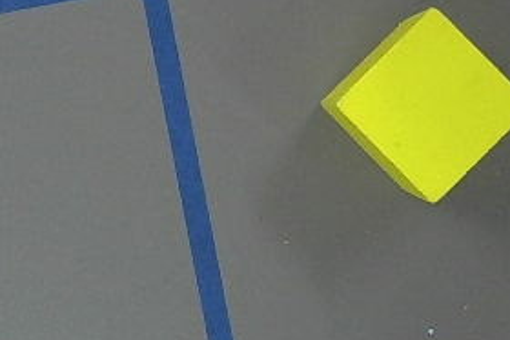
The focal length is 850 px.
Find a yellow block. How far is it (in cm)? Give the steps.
Location: (427, 104)
Edges: (374, 52), (479, 158)
Size in pixels = √((479 − 374)² + (158 − 52)²) = 149 px
Actual size ≈ 5.1 cm
Depth = focal length × actual size ÷ size in pixels = 850 × 5.1 ÷ 149 = 29.1 cm
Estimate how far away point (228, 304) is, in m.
0.343
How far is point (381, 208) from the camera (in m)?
0.343
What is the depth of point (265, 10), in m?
0.341
